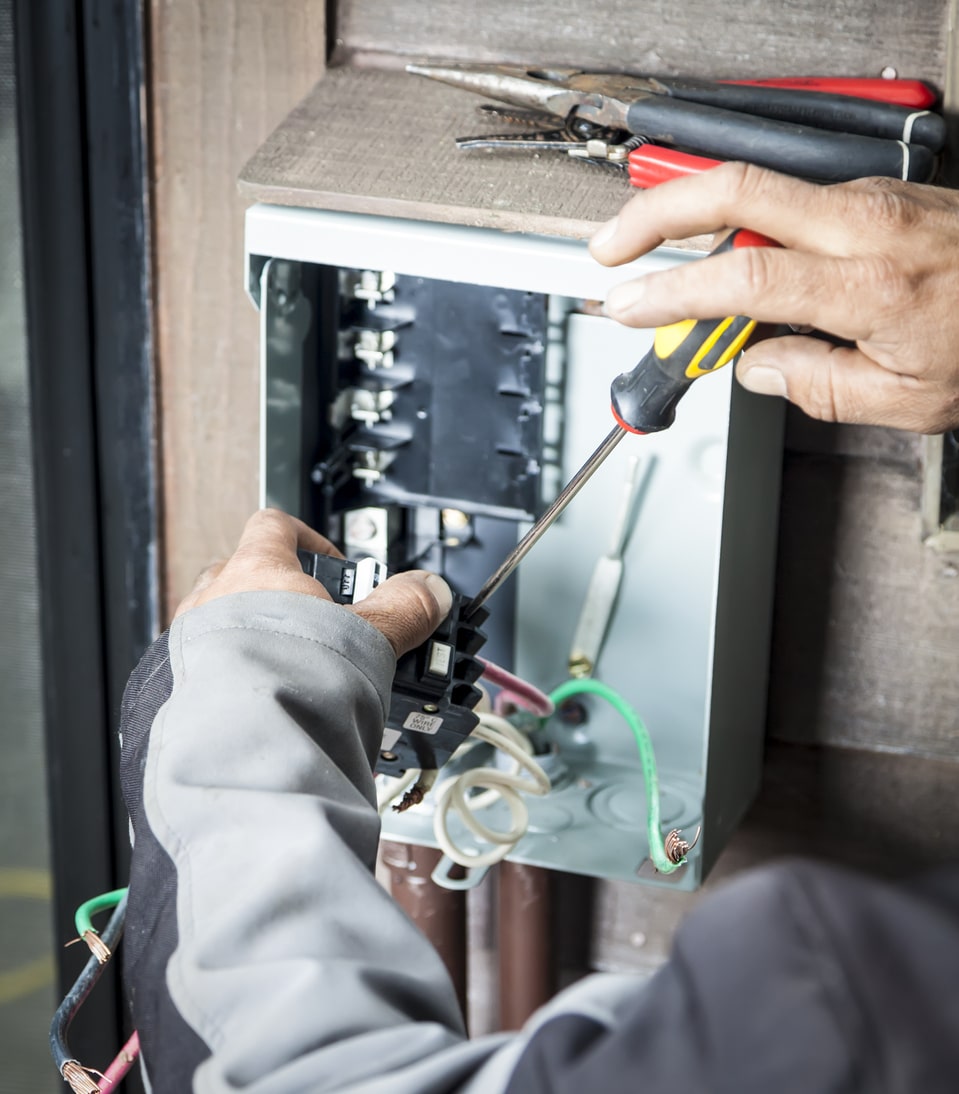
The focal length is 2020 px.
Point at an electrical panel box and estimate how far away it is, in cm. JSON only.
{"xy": [481, 456], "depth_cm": 91.8}
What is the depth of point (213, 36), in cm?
92.9
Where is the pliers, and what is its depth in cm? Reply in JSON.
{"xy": [709, 121], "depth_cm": 77.2}
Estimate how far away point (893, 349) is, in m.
0.72
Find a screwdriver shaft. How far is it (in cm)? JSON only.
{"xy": [545, 520], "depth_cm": 78.1}
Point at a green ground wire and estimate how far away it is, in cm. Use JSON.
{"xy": [643, 758], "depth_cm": 88.0}
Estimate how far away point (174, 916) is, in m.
0.63
